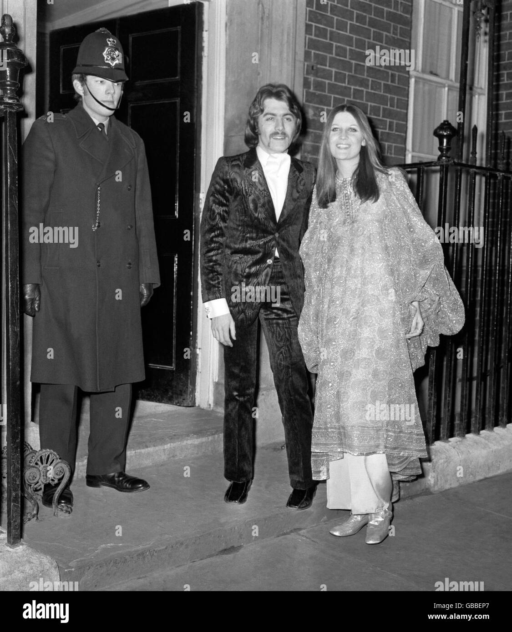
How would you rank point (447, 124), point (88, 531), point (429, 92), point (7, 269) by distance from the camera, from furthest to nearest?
1. point (429, 92)
2. point (447, 124)
3. point (88, 531)
4. point (7, 269)

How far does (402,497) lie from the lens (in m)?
4.54

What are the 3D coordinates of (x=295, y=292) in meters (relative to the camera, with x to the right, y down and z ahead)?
(0.20, -0.12, 3.93)

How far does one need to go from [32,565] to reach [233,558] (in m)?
1.02

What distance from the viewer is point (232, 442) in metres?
4.04

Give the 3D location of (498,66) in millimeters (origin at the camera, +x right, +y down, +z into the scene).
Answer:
(2495, -2573, 7883)

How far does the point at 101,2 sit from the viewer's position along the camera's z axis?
8852 mm

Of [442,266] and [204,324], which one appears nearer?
[442,266]

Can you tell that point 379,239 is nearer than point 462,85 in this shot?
Yes

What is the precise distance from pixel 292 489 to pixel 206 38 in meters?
3.18

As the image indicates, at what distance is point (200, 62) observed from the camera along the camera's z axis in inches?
212

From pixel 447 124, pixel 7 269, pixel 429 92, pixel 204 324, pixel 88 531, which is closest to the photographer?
pixel 7 269

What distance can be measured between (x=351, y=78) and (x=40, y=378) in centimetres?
349

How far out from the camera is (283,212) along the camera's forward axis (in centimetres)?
390

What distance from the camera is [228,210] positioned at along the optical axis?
392cm

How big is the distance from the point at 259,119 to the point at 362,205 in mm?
713

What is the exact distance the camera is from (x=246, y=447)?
4.06 metres

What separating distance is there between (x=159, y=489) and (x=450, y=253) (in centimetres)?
224

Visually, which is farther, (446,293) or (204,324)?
(204,324)

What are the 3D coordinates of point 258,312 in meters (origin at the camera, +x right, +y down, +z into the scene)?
(0.01, -0.02, 3.96)

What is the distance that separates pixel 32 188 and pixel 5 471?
4.48ft

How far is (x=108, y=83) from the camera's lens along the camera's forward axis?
3.84 metres
